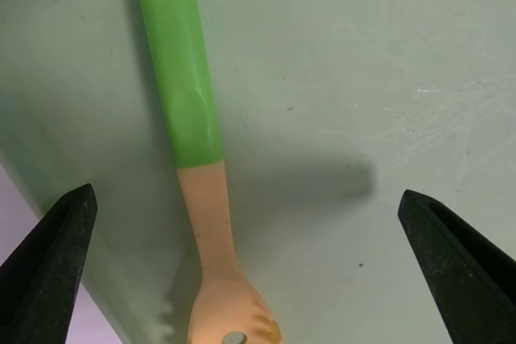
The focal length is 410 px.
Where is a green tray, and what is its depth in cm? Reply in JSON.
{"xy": [436, 90], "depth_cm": 12.4}
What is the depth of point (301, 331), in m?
0.159
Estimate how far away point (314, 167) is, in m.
0.131
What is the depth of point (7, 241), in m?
0.137
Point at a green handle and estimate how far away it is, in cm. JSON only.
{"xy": [168, 4], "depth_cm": 9.7}
